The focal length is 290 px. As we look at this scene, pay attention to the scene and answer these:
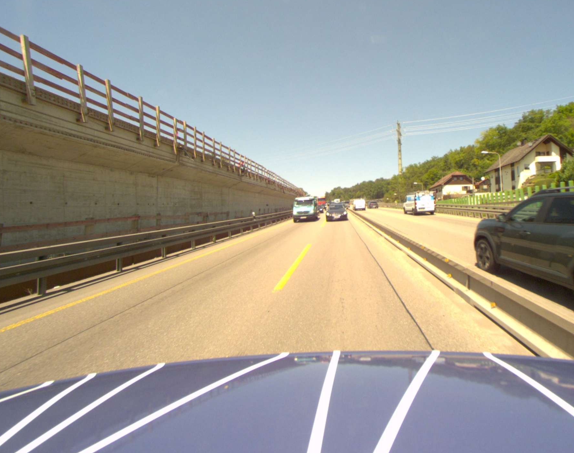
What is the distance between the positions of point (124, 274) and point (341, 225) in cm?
1429

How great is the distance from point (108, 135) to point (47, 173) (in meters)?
2.15

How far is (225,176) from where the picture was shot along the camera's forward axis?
22.1 m

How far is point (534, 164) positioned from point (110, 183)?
2532 inches

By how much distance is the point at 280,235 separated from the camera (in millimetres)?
16953

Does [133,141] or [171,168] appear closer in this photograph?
[133,141]

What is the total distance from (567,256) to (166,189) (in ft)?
55.8

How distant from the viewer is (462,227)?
14.5m

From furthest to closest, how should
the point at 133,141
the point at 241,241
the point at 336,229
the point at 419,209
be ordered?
the point at 419,209 > the point at 336,229 > the point at 241,241 > the point at 133,141

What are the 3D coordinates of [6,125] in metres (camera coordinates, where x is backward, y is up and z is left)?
(-8.39, 2.55, 6.75)

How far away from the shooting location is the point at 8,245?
9.62 metres

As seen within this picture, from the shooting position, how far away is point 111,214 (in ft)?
43.5

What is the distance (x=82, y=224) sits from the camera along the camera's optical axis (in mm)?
11933

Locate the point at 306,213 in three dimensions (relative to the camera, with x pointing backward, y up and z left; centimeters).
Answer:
(-2554, 117, -187)

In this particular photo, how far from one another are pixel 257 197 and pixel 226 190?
32.9 feet

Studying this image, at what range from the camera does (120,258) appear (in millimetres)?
8359

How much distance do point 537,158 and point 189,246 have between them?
204 feet

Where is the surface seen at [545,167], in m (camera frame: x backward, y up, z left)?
(-44.95, 10.50, -46.69)

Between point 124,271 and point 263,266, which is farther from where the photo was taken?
point 124,271

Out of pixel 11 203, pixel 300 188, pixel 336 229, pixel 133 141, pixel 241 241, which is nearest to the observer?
pixel 11 203

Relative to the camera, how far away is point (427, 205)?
22.8 m

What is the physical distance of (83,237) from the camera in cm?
1022
